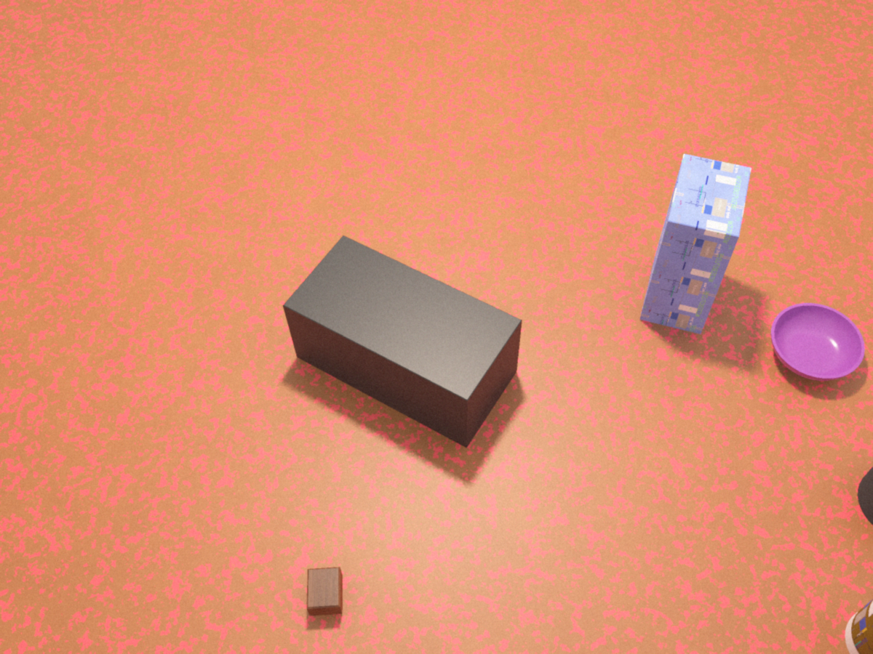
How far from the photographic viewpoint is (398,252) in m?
1.05

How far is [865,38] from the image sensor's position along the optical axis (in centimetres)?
124.5

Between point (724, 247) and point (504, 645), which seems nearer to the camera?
point (504, 645)

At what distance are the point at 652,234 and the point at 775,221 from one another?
0.480 ft

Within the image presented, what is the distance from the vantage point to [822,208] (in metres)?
1.07

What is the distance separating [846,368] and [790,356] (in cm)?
5.5

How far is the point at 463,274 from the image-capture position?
1029 millimetres

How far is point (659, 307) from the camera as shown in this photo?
0.96 metres

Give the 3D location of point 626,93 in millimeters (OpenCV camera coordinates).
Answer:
(248, -305, 1192)

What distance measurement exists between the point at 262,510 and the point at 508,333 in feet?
0.95

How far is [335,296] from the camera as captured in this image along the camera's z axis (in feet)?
2.94

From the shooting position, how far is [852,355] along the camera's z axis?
3.087 ft

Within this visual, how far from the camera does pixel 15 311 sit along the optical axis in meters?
1.01

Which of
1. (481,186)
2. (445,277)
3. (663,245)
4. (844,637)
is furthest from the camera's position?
(481,186)

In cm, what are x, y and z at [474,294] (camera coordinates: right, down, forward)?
(4.2, -3.6, 101.3)

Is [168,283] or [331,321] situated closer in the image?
[331,321]

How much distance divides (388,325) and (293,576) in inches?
9.78

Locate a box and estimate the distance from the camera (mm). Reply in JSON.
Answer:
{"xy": [404, 338], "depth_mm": 866}
